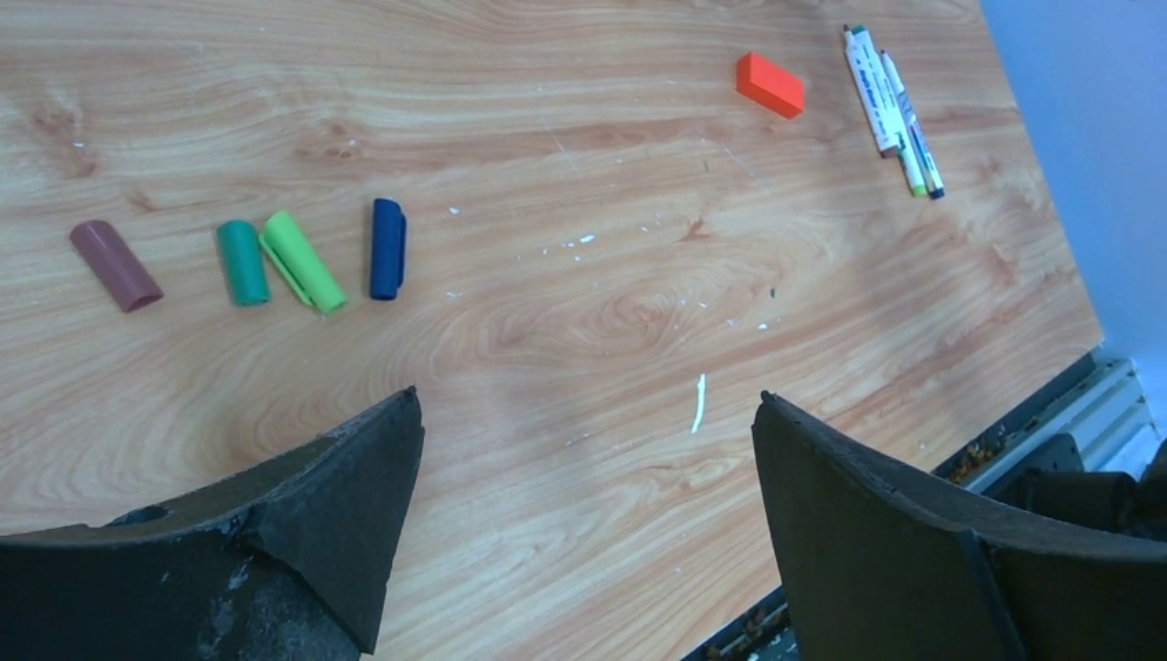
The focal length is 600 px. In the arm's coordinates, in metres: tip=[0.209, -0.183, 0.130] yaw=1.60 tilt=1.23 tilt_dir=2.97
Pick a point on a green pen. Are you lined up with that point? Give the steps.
Green pen: pixel (297, 262)
Spot straight below the gripper: (448, 447)
Error right in the image ≈ -0.067 m
Error up in the image ≈ 0.065 m
Image right, in the arm's axes = (cos(yaw), sin(yaw)) = (cos(1.60), sin(1.60)) = (-0.029, 1.000)
Image up, in the arm's axes = (-sin(yaw), cos(yaw)) = (-1.000, -0.029)
Move = error right × image right + error up × image up = -0.067 × (-0.029, 1.000) + 0.065 × (-1.000, -0.029) = (-0.063, -0.069) m
Goal = tip + move = (0.209, -0.183) + (-0.063, -0.069) = (0.146, -0.252) m
Length of the move = √((-0.063)² + (-0.069)²) = 0.093 m
Lined up (within 0.02 m)? 0.093 ≥ 0.02, so no
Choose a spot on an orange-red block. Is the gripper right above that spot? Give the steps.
Orange-red block: pixel (767, 83)
Spot straight below the gripper: (448, 447)
Error right in the image ≈ 0.188 m
Error up in the image ≈ 0.246 m
Image right, in the arm's axes = (cos(yaw), sin(yaw)) = (cos(1.60), sin(1.60)) = (-0.029, 1.000)
Image up, in the arm's axes = (-sin(yaw), cos(yaw)) = (-1.000, -0.029)
Move = error right × image right + error up × image up = 0.188 × (-0.029, 1.000) + 0.246 × (-1.000, -0.029) = (-0.251, 0.181) m
Goal = tip + move = (0.209, -0.183) + (-0.251, 0.181) = (-0.042, -0.002) m
Length of the move = √((-0.251)² + 0.181²) = 0.309 m
Lined up (within 0.02 m)? 0.309 ≥ 0.02, so no
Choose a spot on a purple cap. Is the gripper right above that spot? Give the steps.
Purple cap: pixel (95, 237)
Spot straight below the gripper: (448, 447)
Error right in the image ≈ -0.128 m
Error up in the image ≈ 0.061 m
Image right, in the arm's axes = (cos(yaw), sin(yaw)) = (cos(1.60), sin(1.60)) = (-0.029, 1.000)
Image up, in the arm's axes = (-sin(yaw), cos(yaw)) = (-1.000, -0.029)
Move = error right × image right + error up × image up = -0.128 × (-0.029, 1.000) + 0.061 × (-1.000, -0.029) = (-0.057, -0.130) m
Goal = tip + move = (0.209, -0.183) + (-0.057, -0.130) = (0.152, -0.313) m
Length of the move = √((-0.057)² + (-0.130)²) = 0.142 m
Lined up (within 0.02 m)? 0.142 ≥ 0.02, so no
